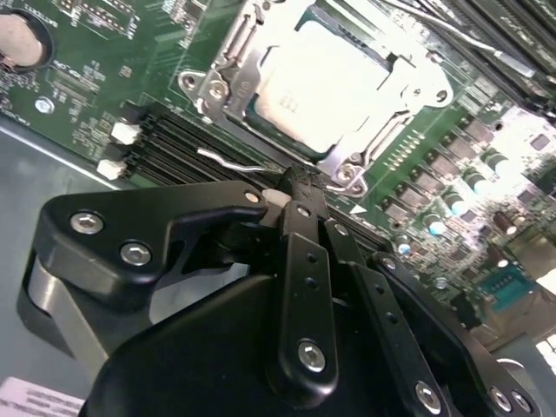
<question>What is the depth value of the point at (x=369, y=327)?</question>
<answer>8.0 centimeters</answer>
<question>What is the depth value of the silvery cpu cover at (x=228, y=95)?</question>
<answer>14.6 centimeters</answer>
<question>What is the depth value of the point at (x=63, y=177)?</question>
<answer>16.1 centimeters</answer>
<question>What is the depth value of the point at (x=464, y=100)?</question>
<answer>14.9 centimeters</answer>
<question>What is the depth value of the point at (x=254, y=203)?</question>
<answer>10.9 centimeters</answer>
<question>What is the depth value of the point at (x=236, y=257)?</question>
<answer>10.9 centimeters</answer>
